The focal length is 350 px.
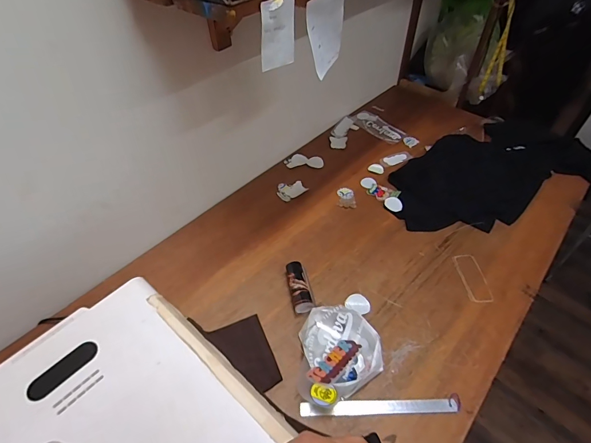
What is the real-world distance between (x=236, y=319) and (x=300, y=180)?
0.546 m

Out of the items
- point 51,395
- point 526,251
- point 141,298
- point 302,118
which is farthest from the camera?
point 302,118

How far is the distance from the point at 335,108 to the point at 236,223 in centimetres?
65.9

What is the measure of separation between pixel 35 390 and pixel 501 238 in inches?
47.75

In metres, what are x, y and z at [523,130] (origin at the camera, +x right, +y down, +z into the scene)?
(0.864, -0.346, 1.322)

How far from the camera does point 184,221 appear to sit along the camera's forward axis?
1.121 m

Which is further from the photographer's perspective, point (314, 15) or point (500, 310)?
point (500, 310)

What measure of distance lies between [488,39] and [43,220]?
163.2cm

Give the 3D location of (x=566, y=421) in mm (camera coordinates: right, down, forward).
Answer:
(1120, 829, 1446)

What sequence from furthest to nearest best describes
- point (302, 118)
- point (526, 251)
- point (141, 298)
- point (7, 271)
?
point (302, 118)
point (526, 251)
point (7, 271)
point (141, 298)

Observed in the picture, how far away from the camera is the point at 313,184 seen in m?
1.214

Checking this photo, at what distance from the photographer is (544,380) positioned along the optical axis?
152.5cm

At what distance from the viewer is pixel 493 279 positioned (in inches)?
38.04

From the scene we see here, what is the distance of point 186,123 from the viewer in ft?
3.287

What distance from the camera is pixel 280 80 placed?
1096 mm

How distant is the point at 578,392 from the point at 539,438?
1.038 feet

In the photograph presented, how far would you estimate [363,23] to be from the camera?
1.318 meters

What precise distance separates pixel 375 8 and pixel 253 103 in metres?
0.646

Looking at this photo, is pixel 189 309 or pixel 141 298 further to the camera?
pixel 189 309

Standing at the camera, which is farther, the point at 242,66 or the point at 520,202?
the point at 520,202

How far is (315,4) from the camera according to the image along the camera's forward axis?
2.048 feet

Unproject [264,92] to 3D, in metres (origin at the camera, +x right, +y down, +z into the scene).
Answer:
(-0.097, -0.401, 1.084)

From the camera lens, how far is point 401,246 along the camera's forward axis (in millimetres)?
1041
